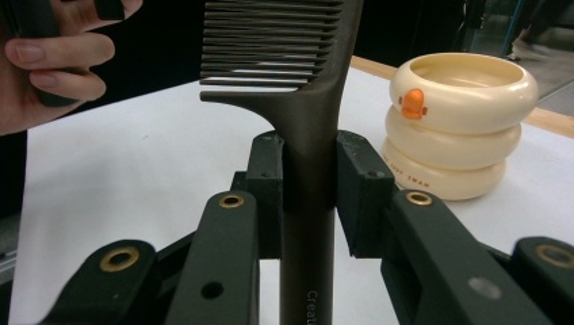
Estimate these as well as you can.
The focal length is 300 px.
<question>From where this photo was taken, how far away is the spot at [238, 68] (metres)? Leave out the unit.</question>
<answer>0.084</answer>
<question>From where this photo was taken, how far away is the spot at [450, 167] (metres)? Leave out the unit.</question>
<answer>0.225</answer>
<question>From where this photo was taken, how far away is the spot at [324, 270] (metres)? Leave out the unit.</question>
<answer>0.096</answer>
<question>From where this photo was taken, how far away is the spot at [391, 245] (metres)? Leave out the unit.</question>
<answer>0.073</answer>
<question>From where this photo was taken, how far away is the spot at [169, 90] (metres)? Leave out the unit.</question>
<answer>0.506</answer>
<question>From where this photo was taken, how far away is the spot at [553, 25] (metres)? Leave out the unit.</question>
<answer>2.391</answer>
